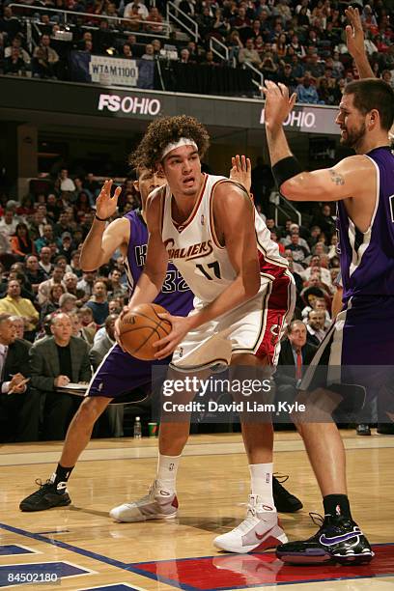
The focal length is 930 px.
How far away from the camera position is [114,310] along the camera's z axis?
1110 centimetres

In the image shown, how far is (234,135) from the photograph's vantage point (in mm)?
22938

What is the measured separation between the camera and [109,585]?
358 centimetres

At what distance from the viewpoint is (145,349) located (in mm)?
4328

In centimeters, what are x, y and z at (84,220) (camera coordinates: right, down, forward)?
(-206, -137, 1706)

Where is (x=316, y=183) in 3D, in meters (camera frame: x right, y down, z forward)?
(0.49, -0.46, 3.81)

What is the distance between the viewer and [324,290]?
13953 mm

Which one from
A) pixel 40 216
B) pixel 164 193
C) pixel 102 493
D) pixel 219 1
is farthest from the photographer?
pixel 219 1

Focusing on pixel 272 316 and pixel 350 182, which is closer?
pixel 350 182

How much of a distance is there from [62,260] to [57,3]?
24.7ft

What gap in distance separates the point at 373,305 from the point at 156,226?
49.2 inches

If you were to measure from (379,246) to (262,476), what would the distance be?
126cm

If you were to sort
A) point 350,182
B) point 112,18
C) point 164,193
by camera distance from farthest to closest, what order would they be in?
point 112,18 → point 164,193 → point 350,182

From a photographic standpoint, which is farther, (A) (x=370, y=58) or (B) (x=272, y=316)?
(A) (x=370, y=58)

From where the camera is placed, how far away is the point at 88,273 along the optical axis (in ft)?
45.3

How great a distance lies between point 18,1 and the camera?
18422 millimetres

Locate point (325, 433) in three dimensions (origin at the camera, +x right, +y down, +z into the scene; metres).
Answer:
(0.56, 0.59, 4.02)

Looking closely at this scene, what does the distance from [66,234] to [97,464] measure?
28.1 ft

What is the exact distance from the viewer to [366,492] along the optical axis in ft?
19.8

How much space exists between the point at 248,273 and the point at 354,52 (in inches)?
54.2

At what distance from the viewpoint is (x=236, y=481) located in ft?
21.6

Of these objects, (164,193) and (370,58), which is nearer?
(164,193)

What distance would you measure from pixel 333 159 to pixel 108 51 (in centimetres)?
746
